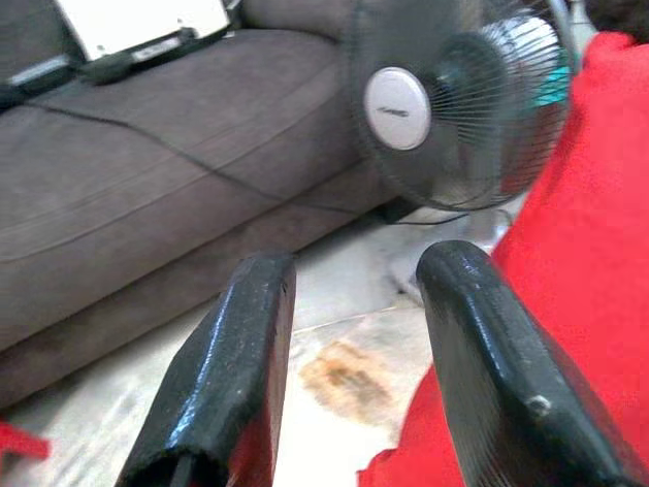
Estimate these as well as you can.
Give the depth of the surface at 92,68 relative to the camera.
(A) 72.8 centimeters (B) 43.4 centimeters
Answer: (A) 72.8 centimeters
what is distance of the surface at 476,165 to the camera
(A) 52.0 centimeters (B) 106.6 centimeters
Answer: (A) 52.0 centimeters
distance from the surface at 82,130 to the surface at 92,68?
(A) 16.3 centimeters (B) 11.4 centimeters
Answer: (A) 16.3 centimeters
